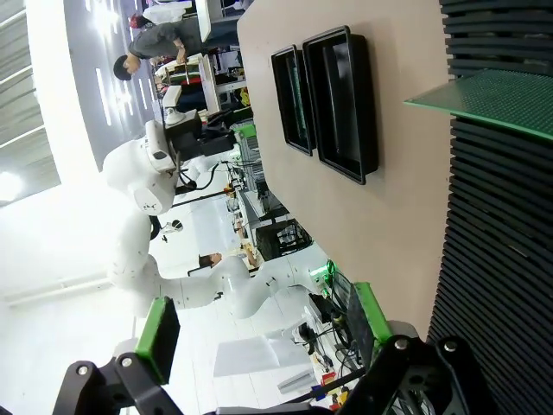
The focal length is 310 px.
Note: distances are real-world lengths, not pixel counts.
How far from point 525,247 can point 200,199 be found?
292.8 cm

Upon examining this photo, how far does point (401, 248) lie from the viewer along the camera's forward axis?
37.4 centimetres

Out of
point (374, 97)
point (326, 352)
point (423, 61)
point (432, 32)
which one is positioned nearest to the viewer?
point (432, 32)

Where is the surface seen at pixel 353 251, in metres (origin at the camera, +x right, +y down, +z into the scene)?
(0.131, 0.065, 0.527)

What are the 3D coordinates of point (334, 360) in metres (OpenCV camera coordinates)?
(0.236, 0.610, 1.184)

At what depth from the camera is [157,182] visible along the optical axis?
0.589 meters

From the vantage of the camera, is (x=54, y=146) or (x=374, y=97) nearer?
(x=374, y=97)

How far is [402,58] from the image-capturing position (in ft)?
0.880

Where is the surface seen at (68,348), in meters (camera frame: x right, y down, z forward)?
(-2.680, 1.734, 3.114)

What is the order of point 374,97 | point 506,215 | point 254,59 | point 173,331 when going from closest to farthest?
point 173,331
point 506,215
point 374,97
point 254,59

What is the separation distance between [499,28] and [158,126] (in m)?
0.544

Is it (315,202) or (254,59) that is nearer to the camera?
(315,202)

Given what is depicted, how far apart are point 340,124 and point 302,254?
2.317 feet

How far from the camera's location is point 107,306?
3.928 meters

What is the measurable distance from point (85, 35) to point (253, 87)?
14.639 ft

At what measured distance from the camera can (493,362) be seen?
0.685 feet

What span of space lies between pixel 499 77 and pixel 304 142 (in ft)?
1.488

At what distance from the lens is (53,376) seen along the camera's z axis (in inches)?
105.03

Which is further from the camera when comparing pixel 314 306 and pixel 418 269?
pixel 314 306

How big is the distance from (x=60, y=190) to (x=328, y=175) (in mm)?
4339

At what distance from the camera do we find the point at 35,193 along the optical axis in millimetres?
3473

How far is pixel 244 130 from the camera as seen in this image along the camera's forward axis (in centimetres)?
240.8

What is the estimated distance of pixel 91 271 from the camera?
13.632ft
